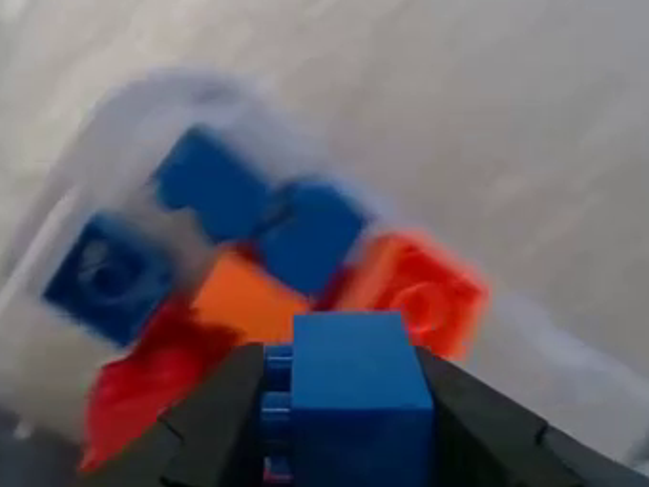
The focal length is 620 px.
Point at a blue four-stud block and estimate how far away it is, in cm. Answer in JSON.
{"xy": [207, 184], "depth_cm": 18.7}
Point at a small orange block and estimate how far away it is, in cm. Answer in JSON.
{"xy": [407, 279], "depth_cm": 17.7}
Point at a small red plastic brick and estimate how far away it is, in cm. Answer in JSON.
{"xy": [144, 382], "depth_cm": 19.3}
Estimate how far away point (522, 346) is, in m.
0.241
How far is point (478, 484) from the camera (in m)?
0.070
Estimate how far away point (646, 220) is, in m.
0.232
